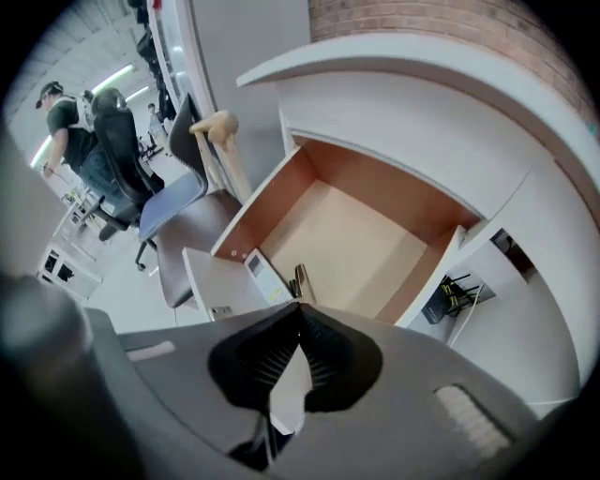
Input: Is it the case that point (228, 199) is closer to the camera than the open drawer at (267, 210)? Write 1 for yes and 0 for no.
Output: 0
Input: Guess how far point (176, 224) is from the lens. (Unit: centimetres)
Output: ~42.9cm
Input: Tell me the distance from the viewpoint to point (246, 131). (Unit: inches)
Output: ~18.5in
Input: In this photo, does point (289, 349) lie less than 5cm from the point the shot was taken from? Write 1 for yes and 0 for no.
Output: 0
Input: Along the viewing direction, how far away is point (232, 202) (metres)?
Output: ~0.464m
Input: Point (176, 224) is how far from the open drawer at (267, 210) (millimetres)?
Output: ~419mm
